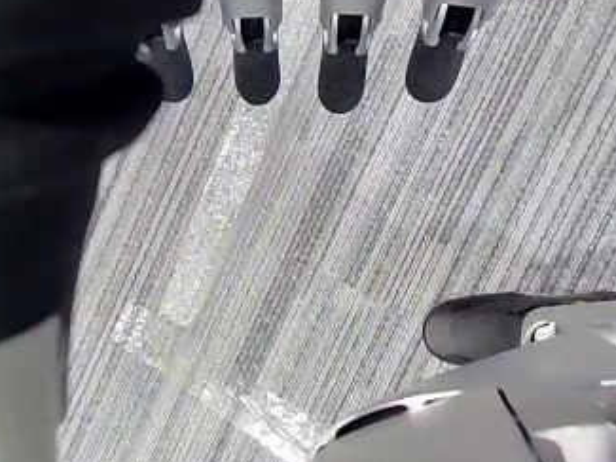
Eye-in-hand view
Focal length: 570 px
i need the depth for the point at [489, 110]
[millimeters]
Roughly 569 millimeters.
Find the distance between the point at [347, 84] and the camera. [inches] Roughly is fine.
8 inches from the camera.
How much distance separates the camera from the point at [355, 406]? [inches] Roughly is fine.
Its depth is about 24 inches.
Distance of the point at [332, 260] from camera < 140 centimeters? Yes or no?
yes
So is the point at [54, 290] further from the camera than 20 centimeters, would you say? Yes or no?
no
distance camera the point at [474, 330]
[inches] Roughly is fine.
The camera is 21 inches from the point at [474, 330].
